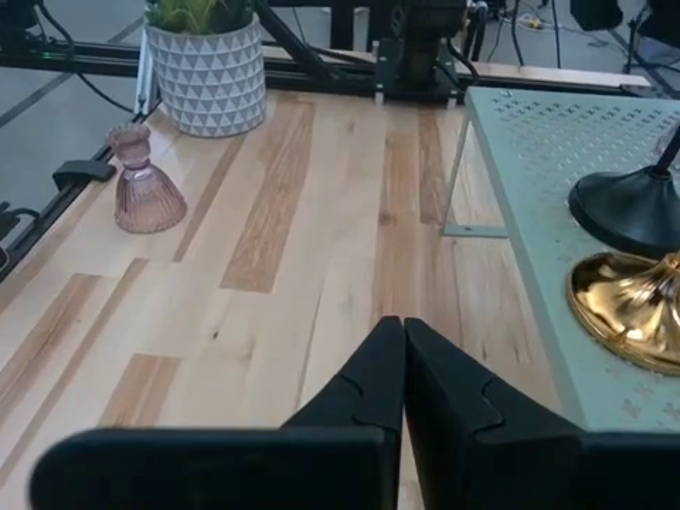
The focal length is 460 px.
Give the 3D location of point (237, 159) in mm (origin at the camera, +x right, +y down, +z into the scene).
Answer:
(-122, -114, 553)

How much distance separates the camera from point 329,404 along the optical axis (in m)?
0.065

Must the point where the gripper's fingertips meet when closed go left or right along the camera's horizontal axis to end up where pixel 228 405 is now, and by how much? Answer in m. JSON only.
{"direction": "left", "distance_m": 0.093}

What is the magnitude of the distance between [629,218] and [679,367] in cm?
8.5

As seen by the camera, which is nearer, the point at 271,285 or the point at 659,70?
the point at 271,285

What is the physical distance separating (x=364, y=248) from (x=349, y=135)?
220 millimetres

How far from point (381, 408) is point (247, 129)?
576 millimetres

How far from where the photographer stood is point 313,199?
502mm

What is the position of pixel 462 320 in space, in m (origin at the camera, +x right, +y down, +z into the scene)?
(0.104, 0.056, 0.385)

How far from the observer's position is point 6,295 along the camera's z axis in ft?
1.285

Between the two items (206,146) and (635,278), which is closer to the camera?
(635,278)

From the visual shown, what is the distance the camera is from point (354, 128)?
2.033 feet

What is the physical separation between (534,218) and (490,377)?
0.196 m

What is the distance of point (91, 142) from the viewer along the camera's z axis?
215.9 centimetres

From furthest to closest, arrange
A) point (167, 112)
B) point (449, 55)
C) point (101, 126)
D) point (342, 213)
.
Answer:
point (101, 126)
point (449, 55)
point (167, 112)
point (342, 213)

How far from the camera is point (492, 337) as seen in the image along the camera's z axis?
1.226 ft

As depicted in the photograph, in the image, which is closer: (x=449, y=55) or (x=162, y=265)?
(x=162, y=265)

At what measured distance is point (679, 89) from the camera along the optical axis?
2.713m

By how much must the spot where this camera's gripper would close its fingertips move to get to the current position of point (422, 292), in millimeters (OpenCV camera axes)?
(59, 15, 300)

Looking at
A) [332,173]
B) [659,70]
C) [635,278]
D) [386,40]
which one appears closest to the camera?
[635,278]

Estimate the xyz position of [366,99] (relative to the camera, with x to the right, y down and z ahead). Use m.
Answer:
(0.039, -0.230, 0.682)

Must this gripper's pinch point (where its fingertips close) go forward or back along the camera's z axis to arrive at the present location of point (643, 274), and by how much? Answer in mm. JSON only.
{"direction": "forward", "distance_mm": 89}

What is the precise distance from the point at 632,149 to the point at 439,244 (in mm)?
191

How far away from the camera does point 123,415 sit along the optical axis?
31.8 cm

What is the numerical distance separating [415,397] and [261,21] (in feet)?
2.087

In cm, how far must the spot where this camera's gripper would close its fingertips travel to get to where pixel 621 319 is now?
13.0

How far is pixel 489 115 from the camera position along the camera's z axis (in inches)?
13.05
